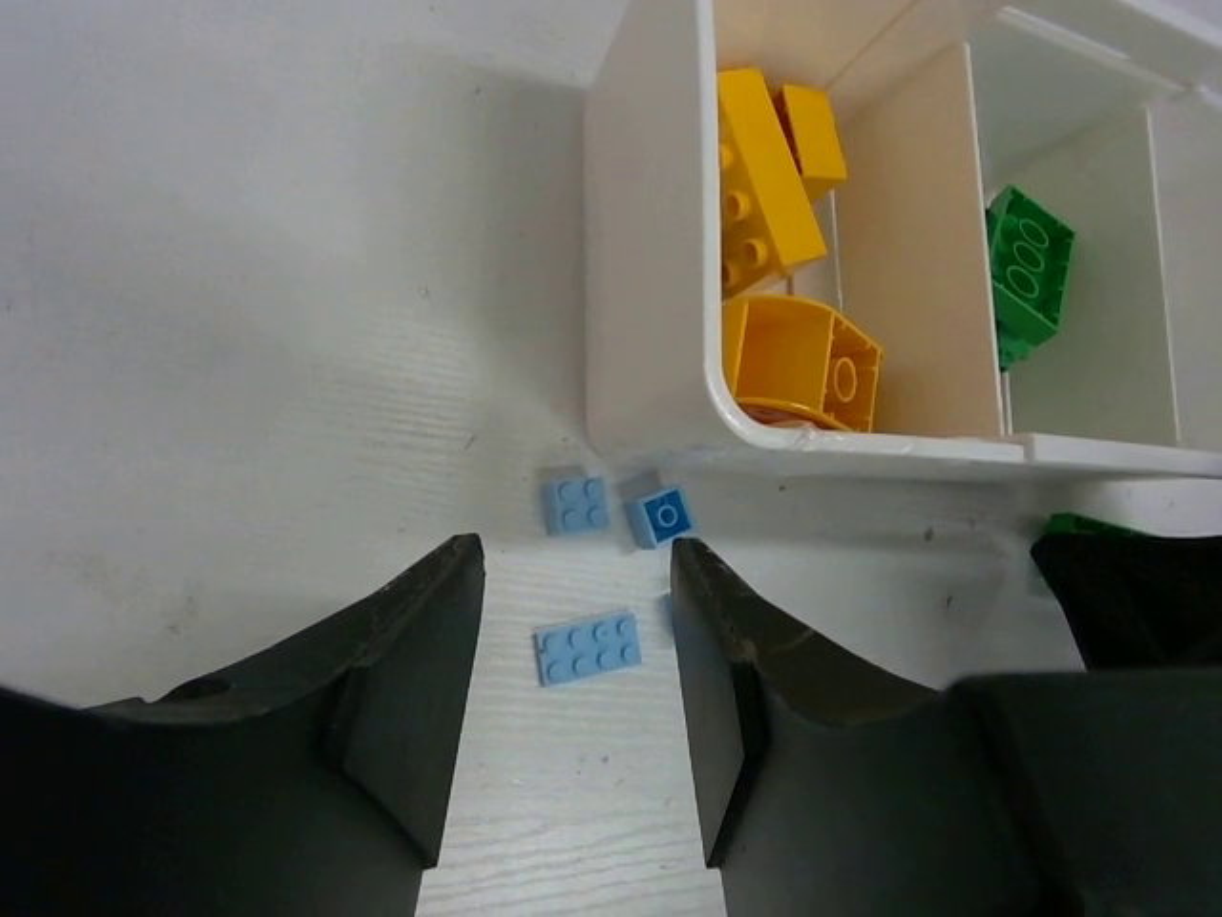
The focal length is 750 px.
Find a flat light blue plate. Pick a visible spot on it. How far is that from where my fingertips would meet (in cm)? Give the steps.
Where the fingertips would meet: at (585, 550), depth ≈ 14.9 cm
Flat light blue plate: at (589, 648), depth ≈ 22.2 cm
Forward = object depth - fingertip depth = 22.2 - 14.9 = 7.3 cm
Right of the fingertips ≈ -0.2 cm
Down from the fingertips ≈ 3.7 cm
Straight-line distance = √(forward² + right² + down²) = √(7.3² + (-0.2)² + 3.7²) = 8.2 cm
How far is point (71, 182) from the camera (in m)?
0.18
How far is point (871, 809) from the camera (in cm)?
4.7
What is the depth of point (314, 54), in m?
0.21
